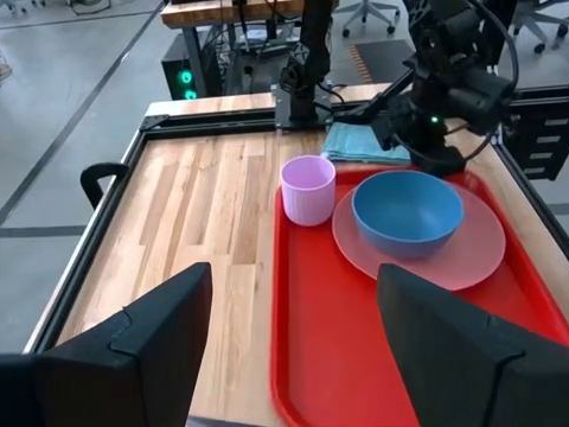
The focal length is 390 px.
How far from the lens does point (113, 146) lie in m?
2.403

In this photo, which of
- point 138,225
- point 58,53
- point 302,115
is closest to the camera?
point 138,225

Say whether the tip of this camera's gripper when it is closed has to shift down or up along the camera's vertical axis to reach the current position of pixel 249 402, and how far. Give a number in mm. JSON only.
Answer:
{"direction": "down", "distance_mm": 207}

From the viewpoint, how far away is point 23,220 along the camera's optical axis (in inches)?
78.21

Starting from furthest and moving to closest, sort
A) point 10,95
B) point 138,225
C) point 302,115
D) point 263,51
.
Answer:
point 10,95 → point 263,51 → point 302,115 → point 138,225

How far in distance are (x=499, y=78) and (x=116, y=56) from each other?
3691mm

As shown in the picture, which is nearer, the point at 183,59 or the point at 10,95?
the point at 183,59

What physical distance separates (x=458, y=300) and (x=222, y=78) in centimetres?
256.1

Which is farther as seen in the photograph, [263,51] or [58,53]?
[58,53]

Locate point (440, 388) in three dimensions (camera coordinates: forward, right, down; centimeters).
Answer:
(7.7, 3.1, 3.5)

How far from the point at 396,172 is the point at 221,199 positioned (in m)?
0.317

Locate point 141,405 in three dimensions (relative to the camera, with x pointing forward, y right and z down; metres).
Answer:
(0.059, -0.022, 0.030)

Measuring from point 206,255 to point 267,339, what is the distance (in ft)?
0.598

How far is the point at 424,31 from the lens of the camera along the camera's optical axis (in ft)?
1.659

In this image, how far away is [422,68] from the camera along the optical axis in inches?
21.74

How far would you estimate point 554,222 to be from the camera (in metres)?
0.612

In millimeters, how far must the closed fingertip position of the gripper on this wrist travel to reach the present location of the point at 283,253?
495

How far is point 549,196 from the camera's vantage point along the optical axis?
1847mm

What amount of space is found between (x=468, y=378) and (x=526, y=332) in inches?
0.51

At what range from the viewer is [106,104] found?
281.3cm

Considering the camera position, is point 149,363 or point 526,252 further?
point 526,252

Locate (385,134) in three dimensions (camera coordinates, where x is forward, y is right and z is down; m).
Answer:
(0.626, 0.162, -0.127)

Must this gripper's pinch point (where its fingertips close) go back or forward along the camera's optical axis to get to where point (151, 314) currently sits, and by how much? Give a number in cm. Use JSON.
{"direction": "back", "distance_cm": 3.8}

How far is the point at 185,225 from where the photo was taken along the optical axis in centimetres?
67.6

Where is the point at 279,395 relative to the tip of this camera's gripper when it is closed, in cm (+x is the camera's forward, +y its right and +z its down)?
(32.9, -1.1, 18.9)

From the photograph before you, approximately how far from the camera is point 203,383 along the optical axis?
0.475 metres

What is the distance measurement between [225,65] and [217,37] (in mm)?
223
